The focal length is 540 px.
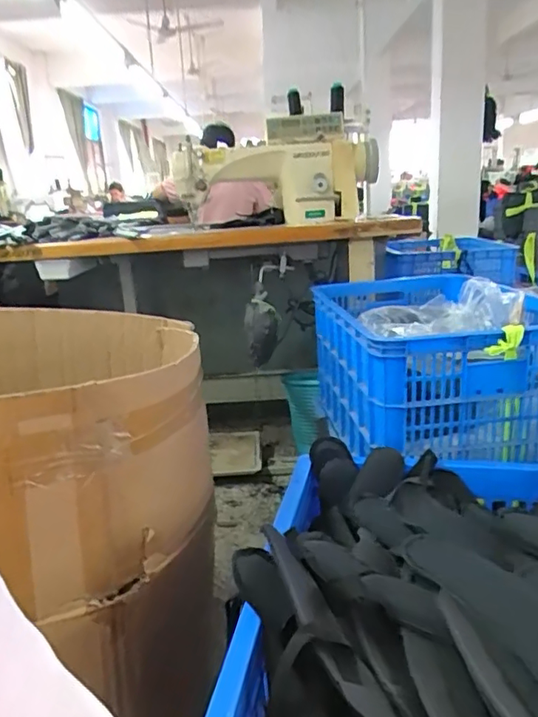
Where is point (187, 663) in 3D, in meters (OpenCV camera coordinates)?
(-0.133, 0.498, 0.891)

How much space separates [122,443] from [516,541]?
0.49 meters

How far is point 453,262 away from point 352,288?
0.70 meters

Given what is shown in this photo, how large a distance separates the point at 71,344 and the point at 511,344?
81.0cm

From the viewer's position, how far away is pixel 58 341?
42.89 inches

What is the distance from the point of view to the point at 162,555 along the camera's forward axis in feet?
2.35

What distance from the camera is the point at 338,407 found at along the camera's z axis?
1.23m

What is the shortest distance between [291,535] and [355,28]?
1865 millimetres

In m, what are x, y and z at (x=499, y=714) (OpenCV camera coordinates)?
(0.203, 0.313, 0.483)

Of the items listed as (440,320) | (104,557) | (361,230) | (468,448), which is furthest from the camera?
(361,230)

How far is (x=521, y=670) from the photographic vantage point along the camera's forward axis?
20.13 inches

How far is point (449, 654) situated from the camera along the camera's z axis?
556 mm

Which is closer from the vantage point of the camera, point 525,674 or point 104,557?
point 525,674

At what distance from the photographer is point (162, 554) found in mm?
717

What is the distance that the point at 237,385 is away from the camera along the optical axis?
1.85 metres

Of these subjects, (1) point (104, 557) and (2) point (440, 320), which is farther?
(2) point (440, 320)

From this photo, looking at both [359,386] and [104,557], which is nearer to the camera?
[104,557]

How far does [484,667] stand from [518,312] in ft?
2.27

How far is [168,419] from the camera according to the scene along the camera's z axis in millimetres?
711

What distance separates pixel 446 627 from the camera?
22.60 inches

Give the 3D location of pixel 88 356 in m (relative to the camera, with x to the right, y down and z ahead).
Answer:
(-0.362, -0.004, 1.086)

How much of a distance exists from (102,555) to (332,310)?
67.6 cm

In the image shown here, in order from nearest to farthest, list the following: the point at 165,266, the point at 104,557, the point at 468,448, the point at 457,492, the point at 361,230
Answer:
the point at 104,557
the point at 457,492
the point at 468,448
the point at 361,230
the point at 165,266
